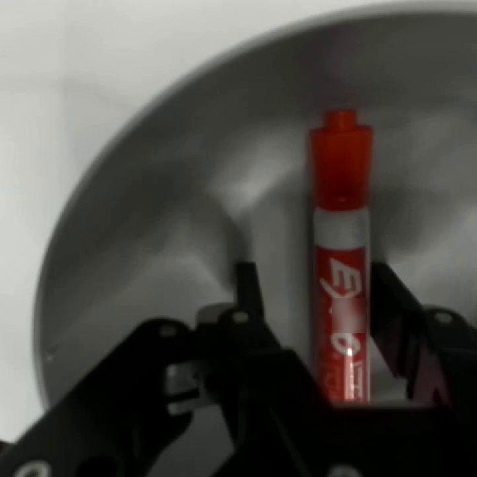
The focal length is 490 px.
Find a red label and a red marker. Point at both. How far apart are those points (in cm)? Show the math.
Red label: pixel (332, 318), depth ≈ 15.5 cm
Red marker: pixel (342, 229), depth ≈ 14.8 cm
Gap across the image ≈ 2.8 cm
Depth gap = 15.5 - 14.8 = 0.7 cm
Total distance = √(gap across the image² + depth gap²) = √(2.8² + 0.7²) = 2.9 cm
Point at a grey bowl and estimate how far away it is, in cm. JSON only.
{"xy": [123, 277], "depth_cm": 14.0}
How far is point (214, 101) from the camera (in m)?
0.117
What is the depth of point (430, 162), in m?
0.155
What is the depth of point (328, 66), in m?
0.119
